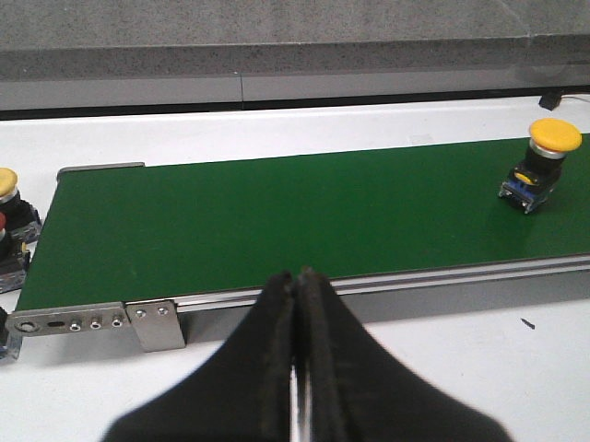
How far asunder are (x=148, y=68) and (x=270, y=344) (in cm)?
53.7

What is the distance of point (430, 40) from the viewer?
562mm

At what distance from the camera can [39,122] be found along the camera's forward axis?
58.0 cm

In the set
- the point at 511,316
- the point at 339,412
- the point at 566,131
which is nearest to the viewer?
the point at 339,412

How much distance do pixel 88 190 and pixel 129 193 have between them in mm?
36

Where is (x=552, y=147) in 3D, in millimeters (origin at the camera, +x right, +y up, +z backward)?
(195, 40, -346)

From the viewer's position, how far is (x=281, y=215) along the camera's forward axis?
0.386 meters

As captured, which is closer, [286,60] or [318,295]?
[318,295]

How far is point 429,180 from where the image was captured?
42.0 centimetres

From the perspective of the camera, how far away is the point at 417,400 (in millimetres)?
65

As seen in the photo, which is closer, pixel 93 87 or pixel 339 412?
pixel 339 412

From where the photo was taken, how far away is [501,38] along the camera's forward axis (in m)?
0.569

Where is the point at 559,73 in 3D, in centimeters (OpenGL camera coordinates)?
(36.7, 17.8, -63.5)

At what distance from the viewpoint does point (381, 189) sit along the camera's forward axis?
1.347ft

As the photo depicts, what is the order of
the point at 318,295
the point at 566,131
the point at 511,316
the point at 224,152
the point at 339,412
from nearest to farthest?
the point at 339,412, the point at 318,295, the point at 566,131, the point at 511,316, the point at 224,152

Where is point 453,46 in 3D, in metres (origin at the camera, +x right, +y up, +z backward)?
(0.197, 0.193, -0.571)

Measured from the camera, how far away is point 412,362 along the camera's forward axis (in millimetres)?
369

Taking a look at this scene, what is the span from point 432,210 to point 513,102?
34.3 centimetres

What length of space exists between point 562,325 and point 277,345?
1.309 ft

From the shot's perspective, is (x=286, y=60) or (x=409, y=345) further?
(x=286, y=60)

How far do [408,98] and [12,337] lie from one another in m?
0.534

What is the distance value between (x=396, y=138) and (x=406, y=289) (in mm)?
268

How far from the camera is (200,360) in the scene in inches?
14.37
